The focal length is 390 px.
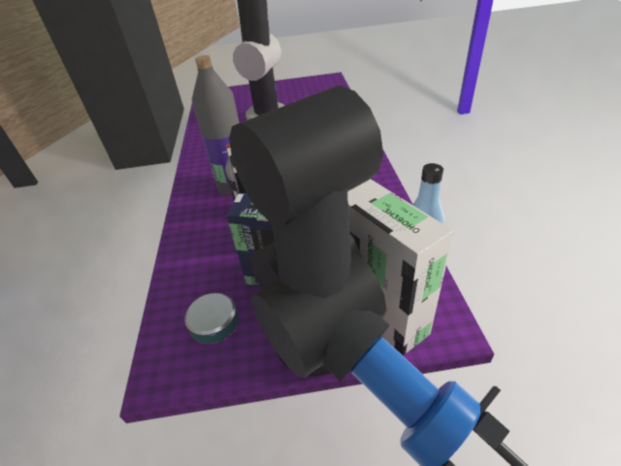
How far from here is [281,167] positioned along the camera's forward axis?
318 mm

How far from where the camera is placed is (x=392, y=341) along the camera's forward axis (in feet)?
1.98

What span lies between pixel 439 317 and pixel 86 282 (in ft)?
6.04

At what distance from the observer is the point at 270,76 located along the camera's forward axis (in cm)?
112.2

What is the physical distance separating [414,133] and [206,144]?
7.166 feet

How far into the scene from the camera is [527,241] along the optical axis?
1.90 meters

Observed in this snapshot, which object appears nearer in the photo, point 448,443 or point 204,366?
point 448,443

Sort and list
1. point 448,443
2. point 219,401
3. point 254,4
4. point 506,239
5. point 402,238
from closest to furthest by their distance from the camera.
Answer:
1. point 448,443
2. point 402,238
3. point 219,401
4. point 254,4
5. point 506,239

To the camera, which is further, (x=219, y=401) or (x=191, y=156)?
(x=191, y=156)

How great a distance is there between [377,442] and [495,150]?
1.99 m

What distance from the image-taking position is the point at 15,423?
4.656ft

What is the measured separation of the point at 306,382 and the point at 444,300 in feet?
0.91

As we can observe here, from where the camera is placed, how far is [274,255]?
18.55 inches

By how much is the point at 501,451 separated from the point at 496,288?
148.2 centimetres

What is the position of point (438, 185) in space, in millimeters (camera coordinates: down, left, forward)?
(-69, -188, 572)

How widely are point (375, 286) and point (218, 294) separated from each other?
1.163 ft

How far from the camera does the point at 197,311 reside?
653mm

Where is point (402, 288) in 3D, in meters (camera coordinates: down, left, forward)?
(0.074, -0.121, 0.512)

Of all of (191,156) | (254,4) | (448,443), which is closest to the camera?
(448,443)

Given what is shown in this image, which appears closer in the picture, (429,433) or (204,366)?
(429,433)

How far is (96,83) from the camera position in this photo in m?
2.31

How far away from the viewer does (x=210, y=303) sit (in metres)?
0.66

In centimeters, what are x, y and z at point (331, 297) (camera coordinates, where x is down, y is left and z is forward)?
(6.5, -2.1, 39.1)
